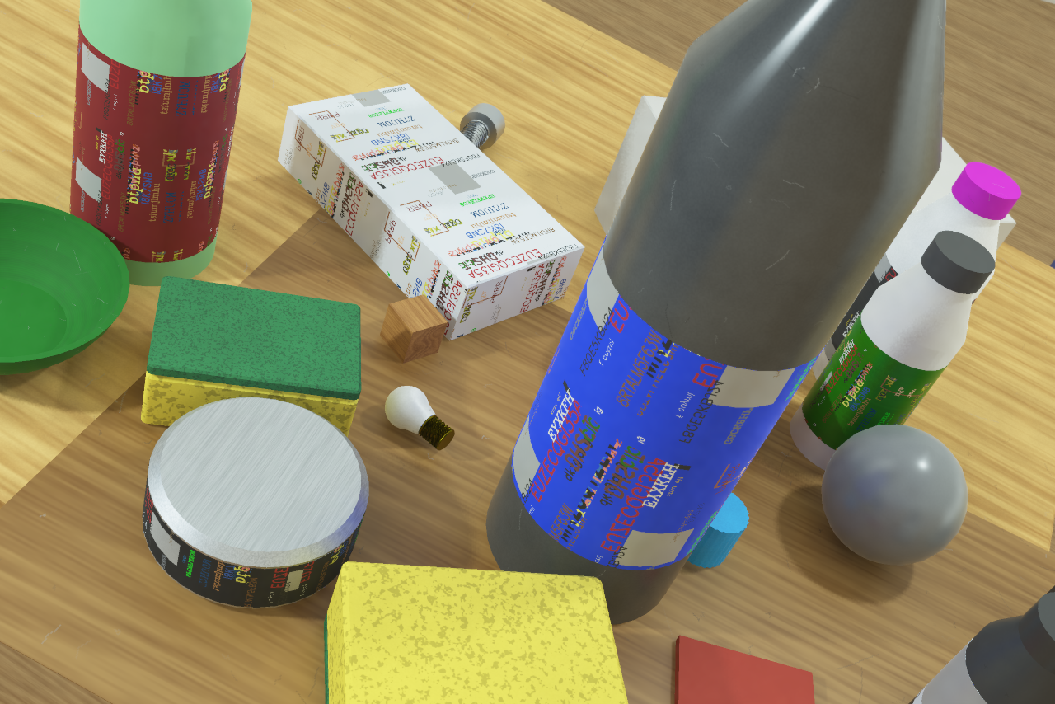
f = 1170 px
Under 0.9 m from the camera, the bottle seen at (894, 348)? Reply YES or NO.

YES.

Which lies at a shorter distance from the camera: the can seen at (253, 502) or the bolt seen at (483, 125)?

can

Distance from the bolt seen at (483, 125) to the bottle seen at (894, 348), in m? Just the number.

0.291

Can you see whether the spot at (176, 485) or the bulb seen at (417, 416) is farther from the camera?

bulb seen at (417, 416)

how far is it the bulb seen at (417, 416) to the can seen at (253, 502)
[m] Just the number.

0.104

